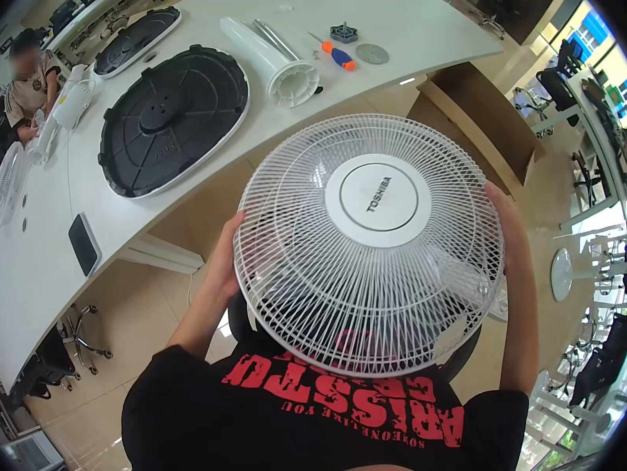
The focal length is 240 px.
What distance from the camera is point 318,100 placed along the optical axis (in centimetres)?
42.6

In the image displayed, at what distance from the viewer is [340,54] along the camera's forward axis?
0.423 metres

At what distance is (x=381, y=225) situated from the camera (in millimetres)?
271

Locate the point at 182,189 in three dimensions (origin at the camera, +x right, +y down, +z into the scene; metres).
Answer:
(-0.243, -0.085, 0.394)

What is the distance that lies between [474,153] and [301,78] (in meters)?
0.803

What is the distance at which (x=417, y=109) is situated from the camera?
0.918m

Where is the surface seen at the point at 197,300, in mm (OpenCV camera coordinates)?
(-178, 100, 331)

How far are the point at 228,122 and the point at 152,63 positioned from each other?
42.3 centimetres

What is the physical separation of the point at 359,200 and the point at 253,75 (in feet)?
1.292

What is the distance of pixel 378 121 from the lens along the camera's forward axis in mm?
361

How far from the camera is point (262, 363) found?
0.249 metres

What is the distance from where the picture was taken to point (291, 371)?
0.236 metres

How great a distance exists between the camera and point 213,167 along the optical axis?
0.405 meters

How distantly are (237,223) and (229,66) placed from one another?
0.370 metres

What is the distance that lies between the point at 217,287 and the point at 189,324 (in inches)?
3.23

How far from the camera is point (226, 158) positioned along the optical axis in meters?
0.409

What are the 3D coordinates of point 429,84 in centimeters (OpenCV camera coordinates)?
(47.2, -59.5, 73.6)
